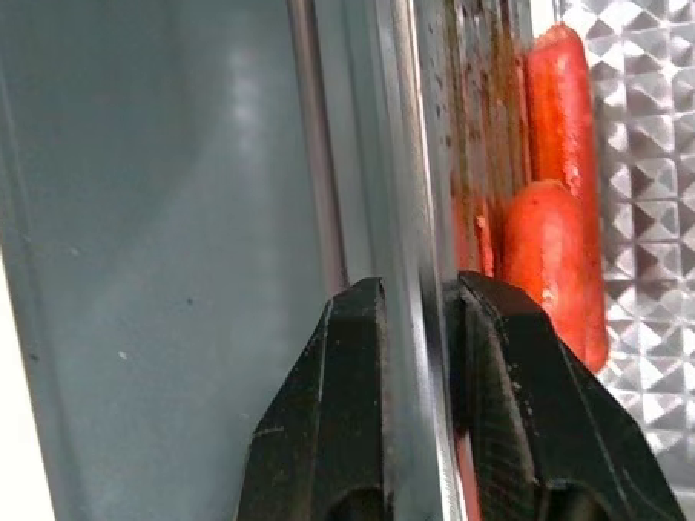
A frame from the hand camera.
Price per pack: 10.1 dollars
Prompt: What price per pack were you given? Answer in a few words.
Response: 10.1 dollars

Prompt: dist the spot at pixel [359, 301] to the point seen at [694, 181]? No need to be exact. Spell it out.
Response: One hundred eighty-three millimetres.

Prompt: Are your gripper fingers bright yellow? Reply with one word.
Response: No

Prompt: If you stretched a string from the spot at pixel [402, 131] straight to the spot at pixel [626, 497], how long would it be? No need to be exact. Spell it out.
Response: Fifty-five millimetres.

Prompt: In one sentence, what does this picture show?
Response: It shows black gripper fingers straddling a metal edge, with a smooth grey surface on one side and reddish sausages beside a textured silver surface on the other.

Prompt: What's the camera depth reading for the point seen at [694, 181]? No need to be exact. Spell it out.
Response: Two hundred twelve millimetres.

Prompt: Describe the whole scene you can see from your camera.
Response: My two black gripper fingers are on either side of a shiny metal edge. To the left is a smooth grey surface with a thin rod along it, and to the right are reddish-orange sausages lying by a silver surface with a raised diamond-like pattern. The metal beside the sausages has brownish stains on it.

